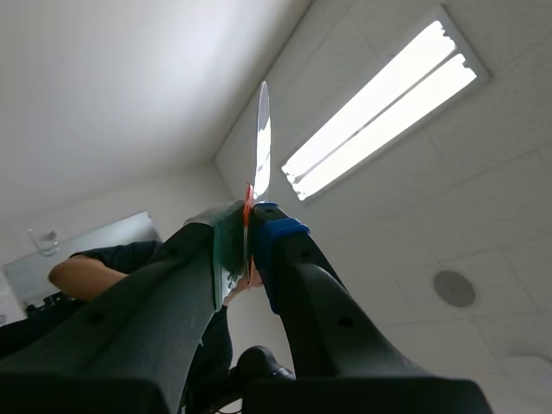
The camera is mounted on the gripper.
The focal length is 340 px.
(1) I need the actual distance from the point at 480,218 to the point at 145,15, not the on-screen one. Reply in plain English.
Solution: Straight-line distance, the point at 480,218 to the point at 145,15: 1.43 metres.
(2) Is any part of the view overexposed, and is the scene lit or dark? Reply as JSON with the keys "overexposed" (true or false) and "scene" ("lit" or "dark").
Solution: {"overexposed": true, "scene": "lit"}
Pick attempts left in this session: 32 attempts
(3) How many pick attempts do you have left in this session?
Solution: I have 32 attempts left in this session.
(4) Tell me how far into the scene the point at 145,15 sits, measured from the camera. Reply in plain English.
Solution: Looking through the camera, the point at 145,15 is about 1.11 metres away.
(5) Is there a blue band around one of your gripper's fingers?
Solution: Yes, there is a blue band near the tip of the right finger.
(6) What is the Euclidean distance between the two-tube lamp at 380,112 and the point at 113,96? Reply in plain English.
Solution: The vector from the two-tube lamp at 380,112 to the point at 113,96 has a length of 1.12 metres.
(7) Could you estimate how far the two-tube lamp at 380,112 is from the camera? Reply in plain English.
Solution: The photo places the two-tube lamp at 380,112 at a depth of 1.44 metres.
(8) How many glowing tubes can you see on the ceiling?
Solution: There are two glowing tubes on the ceiling.
